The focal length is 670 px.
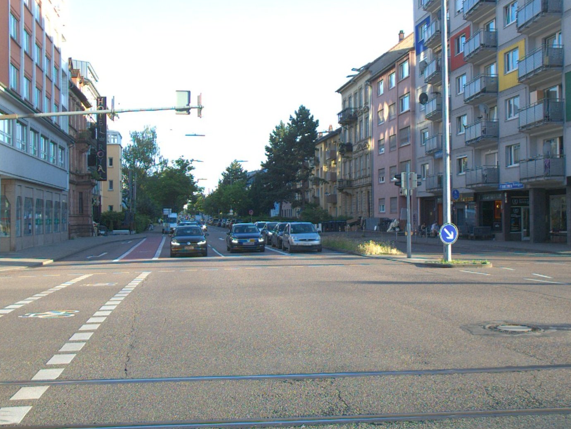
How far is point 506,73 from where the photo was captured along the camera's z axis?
4115cm

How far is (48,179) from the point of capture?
47.7 meters

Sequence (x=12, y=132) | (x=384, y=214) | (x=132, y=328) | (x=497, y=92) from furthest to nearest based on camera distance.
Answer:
(x=384, y=214) → (x=497, y=92) → (x=12, y=132) → (x=132, y=328)

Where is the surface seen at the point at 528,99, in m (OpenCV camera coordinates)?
(13.73, -6.21, 37.42)

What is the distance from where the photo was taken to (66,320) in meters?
9.39

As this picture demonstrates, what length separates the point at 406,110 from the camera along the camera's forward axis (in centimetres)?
5822

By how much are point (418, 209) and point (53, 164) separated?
30.0 meters

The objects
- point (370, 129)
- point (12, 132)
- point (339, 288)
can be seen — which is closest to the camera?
point (339, 288)

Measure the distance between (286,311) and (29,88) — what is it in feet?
128

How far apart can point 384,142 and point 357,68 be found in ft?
34.1

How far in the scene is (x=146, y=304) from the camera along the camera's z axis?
35.4ft

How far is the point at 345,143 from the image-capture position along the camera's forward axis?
79159 millimetres

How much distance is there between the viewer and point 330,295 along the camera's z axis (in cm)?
1161

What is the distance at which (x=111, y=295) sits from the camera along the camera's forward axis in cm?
1223

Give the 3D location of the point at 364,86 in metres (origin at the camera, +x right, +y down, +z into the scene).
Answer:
(8.53, -13.19, 71.68)

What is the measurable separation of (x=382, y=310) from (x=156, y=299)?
3899mm

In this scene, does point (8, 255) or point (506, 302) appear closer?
point (506, 302)

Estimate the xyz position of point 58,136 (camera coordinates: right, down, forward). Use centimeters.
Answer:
(-1778, -587, 5222)

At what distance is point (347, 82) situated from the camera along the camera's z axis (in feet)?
257

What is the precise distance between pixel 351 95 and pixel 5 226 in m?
47.4

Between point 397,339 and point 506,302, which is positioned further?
point 506,302

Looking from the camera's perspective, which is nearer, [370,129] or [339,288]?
[339,288]

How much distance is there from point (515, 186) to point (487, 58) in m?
8.56
